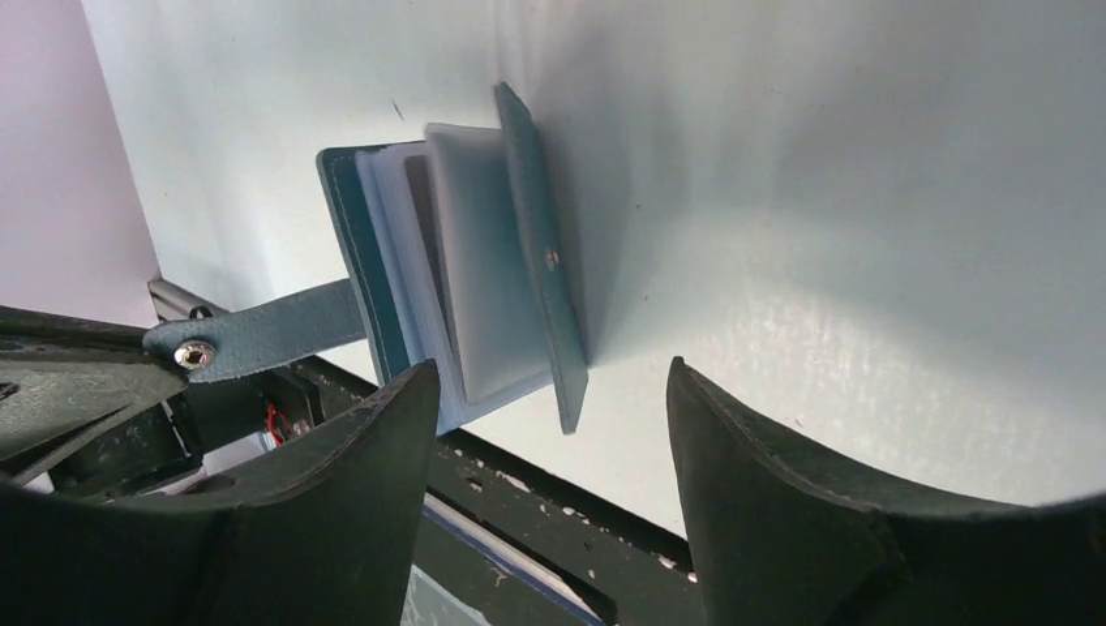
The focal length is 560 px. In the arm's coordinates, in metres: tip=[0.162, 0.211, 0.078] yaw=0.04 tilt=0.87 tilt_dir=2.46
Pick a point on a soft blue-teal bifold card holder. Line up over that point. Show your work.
Soft blue-teal bifold card holder: at (444, 211)
Where the gripper would land: (684, 308)
Error right in the picture ≈ -0.058 m
Error up in the picture ≈ 0.034 m
Picture right, in the arm's axes = (cos(yaw), sin(yaw)) = (cos(0.04), sin(0.04)) = (0.999, 0.040)
Picture up, in the arm's axes = (-sin(yaw), cos(yaw)) = (-0.040, 0.999)
Move = error right × picture right + error up × picture up = -0.058 × (0.999, 0.040) + 0.034 × (-0.040, 0.999) = (-0.059, 0.032) m
New position = tip + move = (0.162, 0.211) + (-0.059, 0.032) = (0.103, 0.243) m
Distance to move = √((-0.059)² + 0.032²) = 0.067 m
Already lined up (within 0.02 m)? 0.067 ≥ 0.02, so no
